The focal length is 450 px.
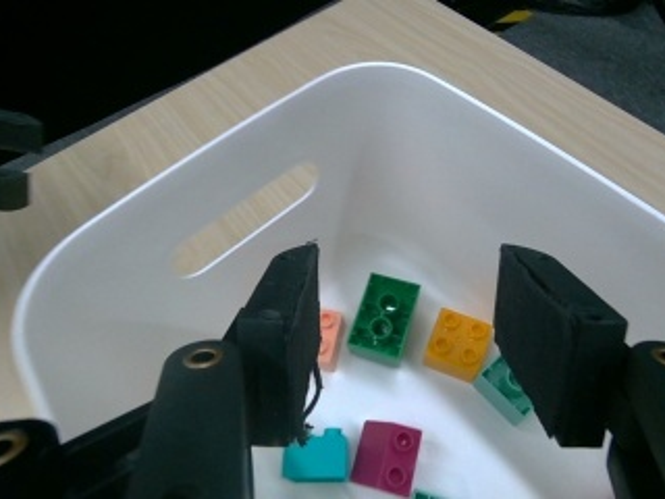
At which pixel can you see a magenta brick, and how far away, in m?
[393,454], 0.218 m

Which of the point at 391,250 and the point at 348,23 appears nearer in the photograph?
the point at 391,250

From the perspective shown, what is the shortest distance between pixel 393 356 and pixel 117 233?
0.494 feet

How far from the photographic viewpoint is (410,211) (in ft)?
0.851

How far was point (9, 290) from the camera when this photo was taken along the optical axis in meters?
0.342

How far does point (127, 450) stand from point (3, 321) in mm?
330

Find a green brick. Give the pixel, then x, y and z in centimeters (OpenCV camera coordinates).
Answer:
(383, 317), at (3.0, 3.9, 26.1)

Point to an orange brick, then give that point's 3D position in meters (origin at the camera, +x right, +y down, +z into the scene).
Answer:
(458, 342), at (0.071, 0.052, 0.250)

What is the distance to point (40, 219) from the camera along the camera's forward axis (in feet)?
1.223

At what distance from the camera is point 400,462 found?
0.216 metres

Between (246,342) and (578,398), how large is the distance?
54 mm

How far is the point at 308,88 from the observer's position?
192 millimetres

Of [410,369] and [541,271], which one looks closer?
[541,271]

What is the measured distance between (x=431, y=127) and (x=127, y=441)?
17.7cm

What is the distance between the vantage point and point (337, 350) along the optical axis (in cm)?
27.1

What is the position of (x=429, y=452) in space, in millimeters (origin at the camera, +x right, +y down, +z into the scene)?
(53, 112, 245)

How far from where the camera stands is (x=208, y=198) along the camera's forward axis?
0.196m

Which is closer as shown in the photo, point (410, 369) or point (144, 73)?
point (410, 369)

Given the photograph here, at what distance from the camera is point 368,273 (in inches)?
11.79

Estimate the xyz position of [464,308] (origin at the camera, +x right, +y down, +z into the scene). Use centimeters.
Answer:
(8.2, 3.7, 27.3)
